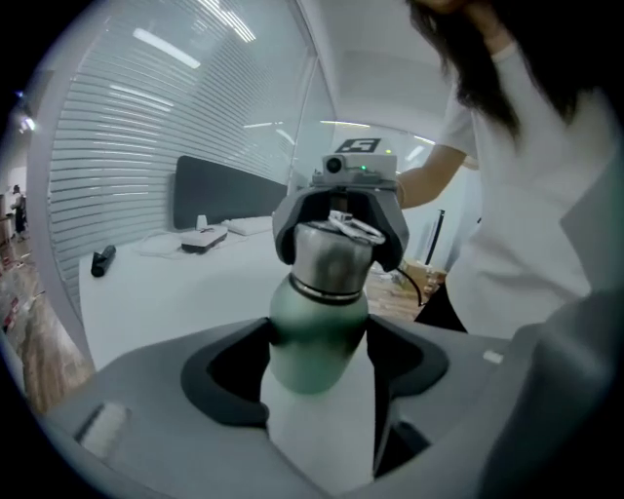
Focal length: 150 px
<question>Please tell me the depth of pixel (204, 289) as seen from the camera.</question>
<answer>7.9 in</answer>
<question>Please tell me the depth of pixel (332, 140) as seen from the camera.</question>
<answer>79.5 in</answer>
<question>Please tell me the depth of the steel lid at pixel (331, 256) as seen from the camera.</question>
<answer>3.3 in</answer>
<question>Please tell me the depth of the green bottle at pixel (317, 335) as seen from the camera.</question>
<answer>3.6 in</answer>
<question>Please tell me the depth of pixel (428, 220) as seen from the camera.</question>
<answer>76.2 in</answer>
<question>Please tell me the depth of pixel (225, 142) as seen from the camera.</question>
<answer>19.0 in</answer>
